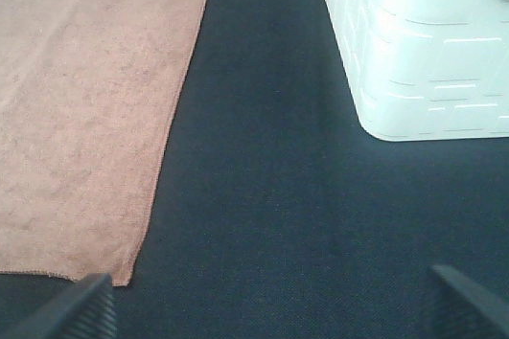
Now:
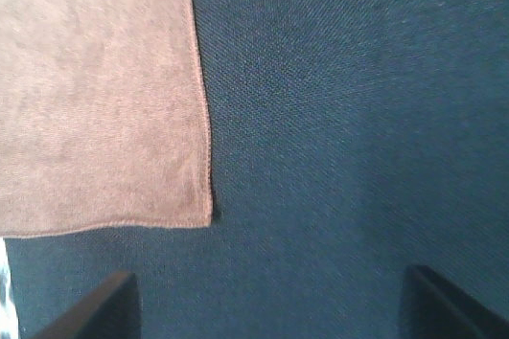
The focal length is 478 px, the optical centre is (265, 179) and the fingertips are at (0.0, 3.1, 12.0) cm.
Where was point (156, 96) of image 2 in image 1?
[116, 206]
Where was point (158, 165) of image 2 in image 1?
[100, 245]
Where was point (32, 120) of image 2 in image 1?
[13, 199]
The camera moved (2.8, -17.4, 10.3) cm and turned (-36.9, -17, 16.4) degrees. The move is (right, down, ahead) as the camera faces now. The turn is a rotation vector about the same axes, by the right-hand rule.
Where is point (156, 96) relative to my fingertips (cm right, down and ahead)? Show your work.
Match in image 1: (116, 206)
Lens distortion: small
With the camera's turn undone = (116, 206) rotated by (36.9, 17, -16.4) degrees = (220, -101)
Disparity in y = -101 - 96 = -197 px
Pixels from centre = -101 - 179 = -280 px
Depth = (focal length * move down - pixels from centre * move ahead) / disparity = (478 * (-17.4) - (-280) * 10.3) / (-197) = (-8317.2 - (-2884)) / (-197) = -5433.2 / (-197) = 27.6 cm
Right of the camera = (x - centre x) * depth / focal length = (156 - 265) * 27.6 / 478 = -6.3 cm
Down from the camera = (y - centre y) * depth / focal length = (96 - 179) * 27.6 / 478 = -4.8 cm
From the fingertips = (right, down, depth) - fingertips = (-6.3, -4.8, 27.6) - (0.0, 3.1, 12.0) = (-6.3, -7.9, 15.6) cm
Between the fingers? no
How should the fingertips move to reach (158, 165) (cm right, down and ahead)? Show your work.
Match in image 1: (100, 245)
Lens distortion: small
With the camera's turn undone = (100, 245) rotated by (36.9, 17, -16.4) degrees = (221, -50)
Disparity in y = -50 - 165 = -215 px
Pixels from centre = -50 - 179 = -229 px
Depth = (focal length * move down - pixels from centre * move ahead) / disparity = (478 * (-17.4) - (-229) * 10.3) / (-215) = (-8317.2 - (-2358.7)) / (-215) = -5958.5 / (-215) = 27.7 cm
Right of the camera = (x - centre x) * depth / focal length = (158 - 265) * 27.7 / 478 = -6.2 cm
Down from the camera = (y - centre y) * depth / focal length = (165 - 179) * 27.7 / 478 = -0.8 cm
From the fingertips = (right, down, depth) - fingertips = (-6.2, -0.8, 27.7) - (0.0, 3.1, 12.0) = (-6.2, -3.9, 15.7) cm
Between the fingers? no
